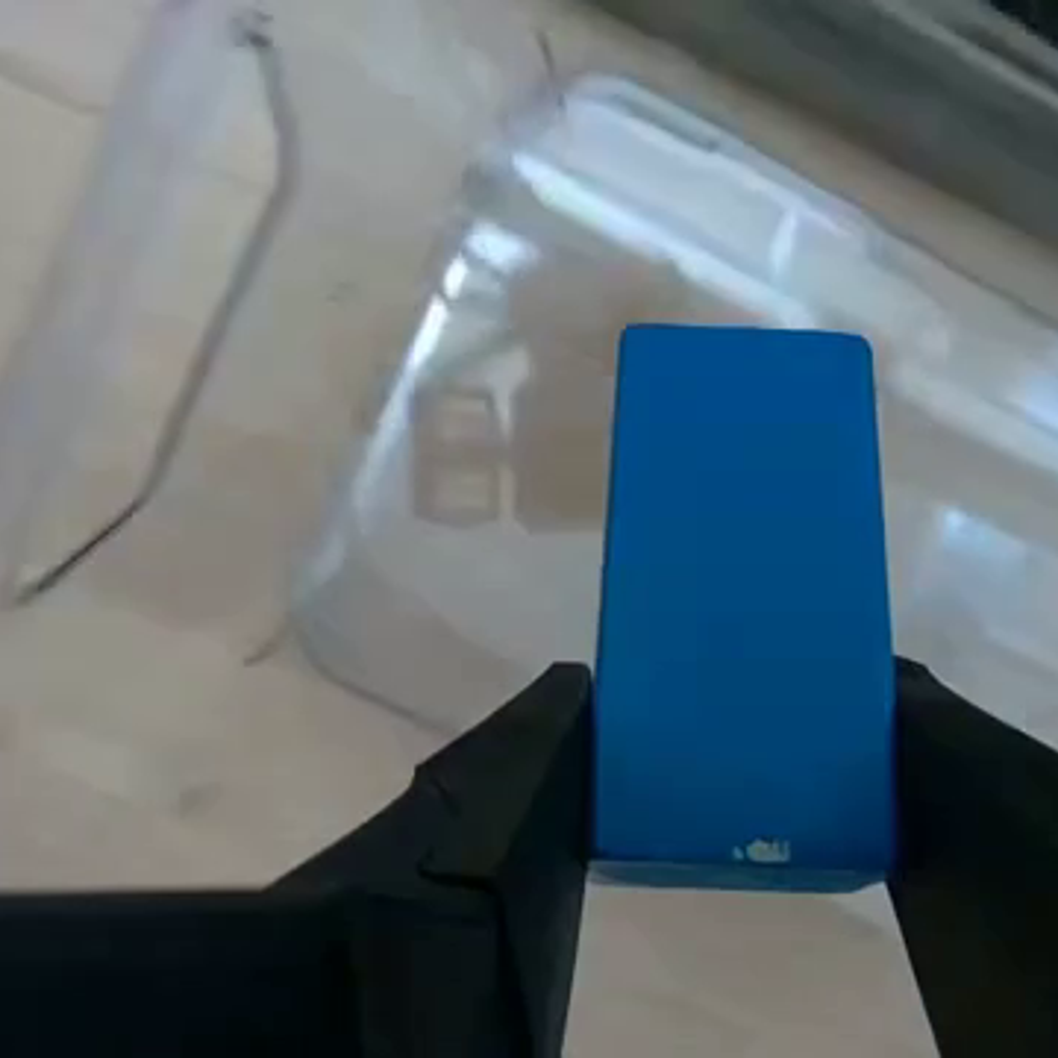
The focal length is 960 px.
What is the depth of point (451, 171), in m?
0.20
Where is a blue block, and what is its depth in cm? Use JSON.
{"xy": [745, 794], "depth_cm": 8.8}
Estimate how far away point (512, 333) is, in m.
0.21
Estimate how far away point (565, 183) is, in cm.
20.0
